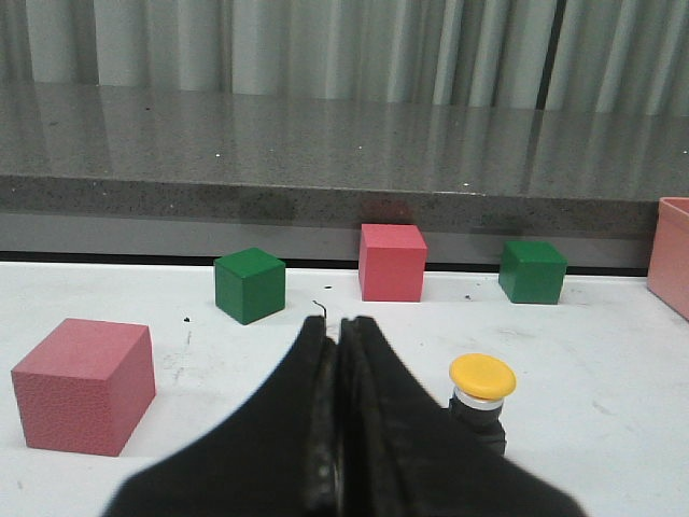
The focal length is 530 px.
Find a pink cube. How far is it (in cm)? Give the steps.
Location: (84, 385)
Opposite edges: (13, 380), (154, 393)
Size in the image = sqrt((154 - 13)**2 + (393 - 380)**2) = 142 px
Actual size ~ 9.0 cm
Distance from the camera = focal length * actual size / size in the image = 530 * 9.0 / 142 = 33.6 cm
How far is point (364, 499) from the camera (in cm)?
7.6
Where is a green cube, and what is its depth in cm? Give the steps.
Location: (250, 275)
Opposite edges: (249, 249), (249, 322)
Size in the image = 322 - 249 = 73 px
Actual size ~ 7.0 cm
Distance from the camera = focal length * actual size / size in the image = 530 * 7.0 / 73 = 50.8 cm
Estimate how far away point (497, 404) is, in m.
0.306
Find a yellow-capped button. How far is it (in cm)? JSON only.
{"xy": [481, 376], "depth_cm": 30.9}
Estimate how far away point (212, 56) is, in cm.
113.6
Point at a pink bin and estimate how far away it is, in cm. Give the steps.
Location: (669, 269)
Opposite edges: (668, 197), (668, 304)
Size in the image = 304 - 197 = 107 px
Actual size ~ 11.2 cm
Distance from the camera = focal length * actual size / size in the image = 530 * 11.2 / 107 = 55.5 cm
